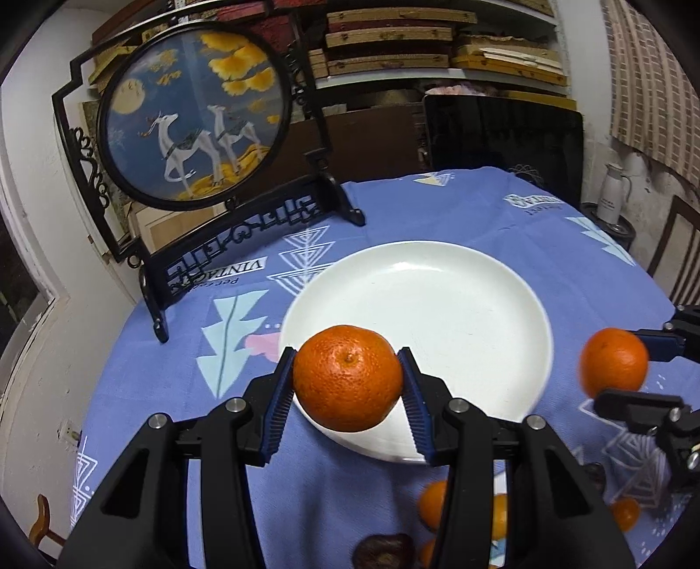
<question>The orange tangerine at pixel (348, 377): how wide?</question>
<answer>42 mm.</answer>
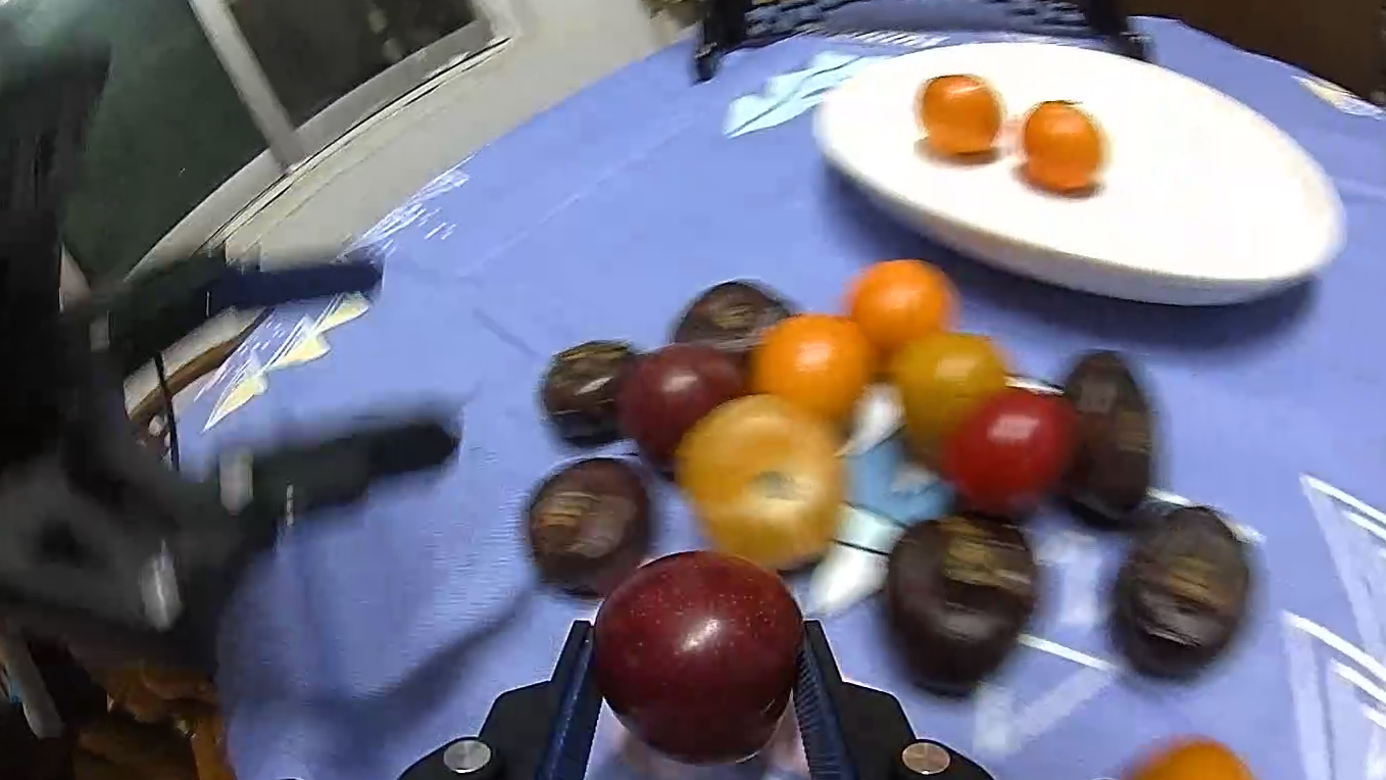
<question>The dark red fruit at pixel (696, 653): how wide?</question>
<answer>36 mm.</answer>
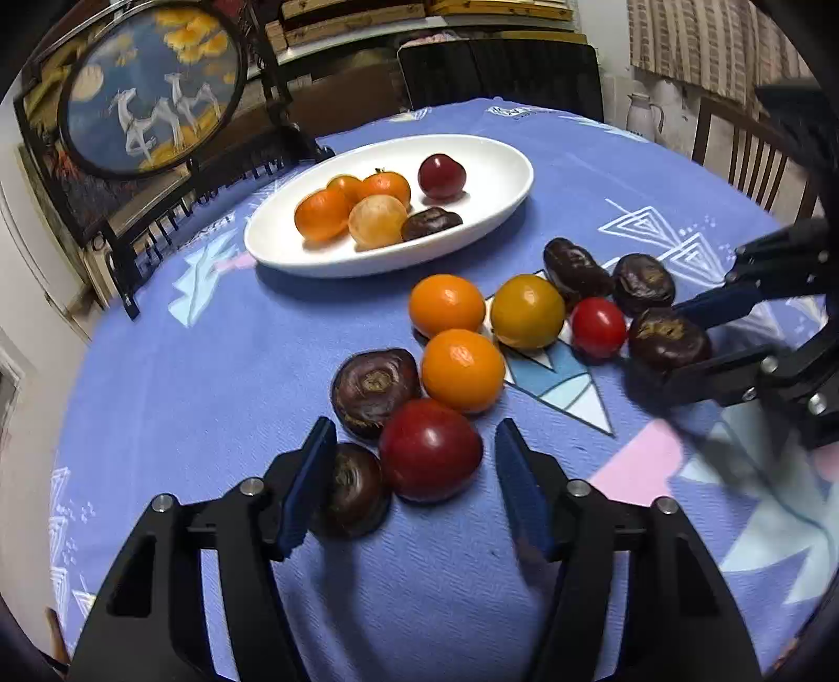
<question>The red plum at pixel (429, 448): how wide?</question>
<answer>36 mm.</answer>
